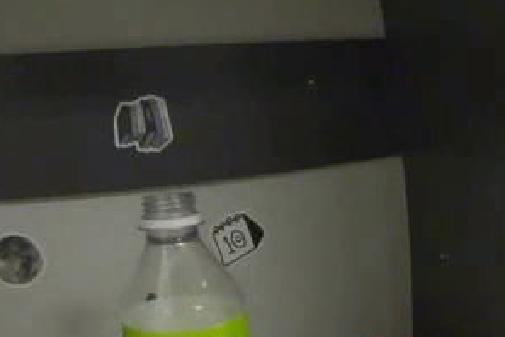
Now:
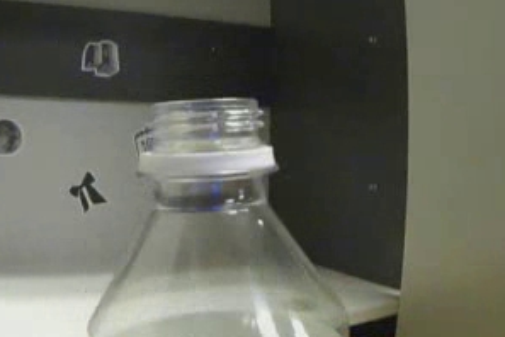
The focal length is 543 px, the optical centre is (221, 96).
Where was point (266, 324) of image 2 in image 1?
moved
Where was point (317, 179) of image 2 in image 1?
[498, 268]
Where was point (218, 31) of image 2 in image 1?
[311, 55]
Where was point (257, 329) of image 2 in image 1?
moved
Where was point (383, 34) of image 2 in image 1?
out of view
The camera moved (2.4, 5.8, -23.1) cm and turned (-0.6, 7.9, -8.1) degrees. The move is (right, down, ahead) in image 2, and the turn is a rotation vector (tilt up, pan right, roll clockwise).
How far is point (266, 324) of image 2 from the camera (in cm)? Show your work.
Same point in image 1: it moved, so can't triangulate
Depth ≈ 10.1 cm
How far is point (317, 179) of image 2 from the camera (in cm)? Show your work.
Same point in image 1: (498, 268)
Lens distortion: too large to triangulate
Depth ≈ 60.3 cm
